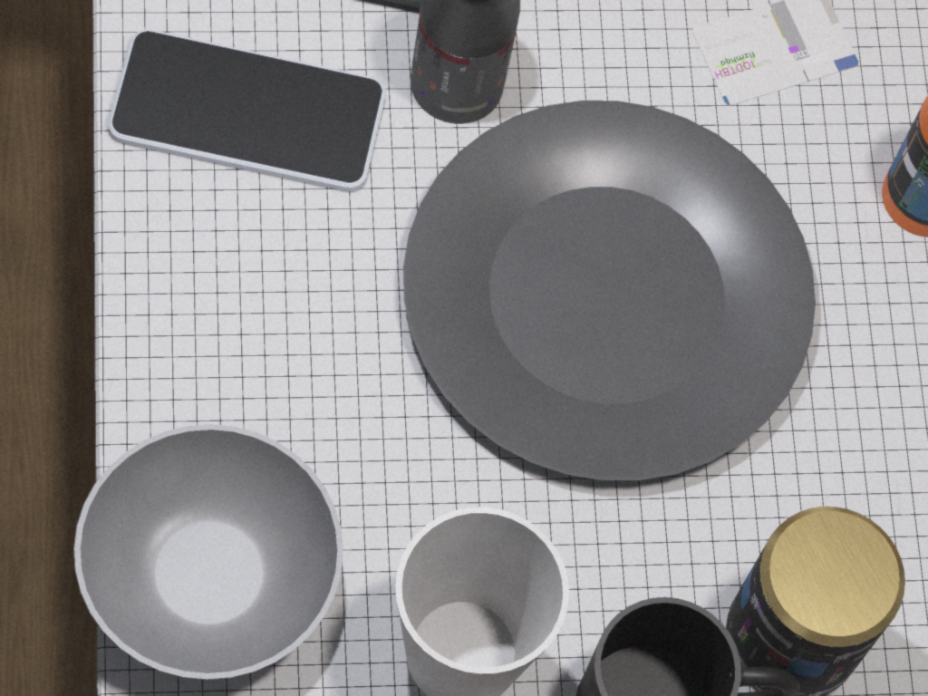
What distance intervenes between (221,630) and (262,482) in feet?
0.268

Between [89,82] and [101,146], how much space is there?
0.827 meters

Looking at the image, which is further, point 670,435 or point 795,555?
point 670,435

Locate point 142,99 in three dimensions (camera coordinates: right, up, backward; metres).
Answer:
(-0.182, 0.141, -1.620)

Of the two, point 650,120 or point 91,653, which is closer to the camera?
point 650,120

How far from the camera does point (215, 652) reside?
1.497 metres

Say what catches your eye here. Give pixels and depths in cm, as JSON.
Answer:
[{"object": "bowl", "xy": [208, 551], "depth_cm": 152.5}, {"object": "can", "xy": [817, 597], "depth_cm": 143.3}]

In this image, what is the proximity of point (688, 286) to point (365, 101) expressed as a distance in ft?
0.695

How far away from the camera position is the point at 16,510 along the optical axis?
89.63 inches

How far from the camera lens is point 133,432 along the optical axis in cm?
155.2

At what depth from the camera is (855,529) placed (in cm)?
144.9

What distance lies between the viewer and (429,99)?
5.333 feet

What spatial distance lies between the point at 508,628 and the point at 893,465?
237 mm

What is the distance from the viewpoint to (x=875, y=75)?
1.677 m

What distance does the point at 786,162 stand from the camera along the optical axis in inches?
64.94

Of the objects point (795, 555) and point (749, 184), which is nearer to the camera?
point (795, 555)

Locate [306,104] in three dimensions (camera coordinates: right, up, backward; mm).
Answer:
(-89, 138, -1628)

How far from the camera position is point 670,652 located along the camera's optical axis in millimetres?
1526
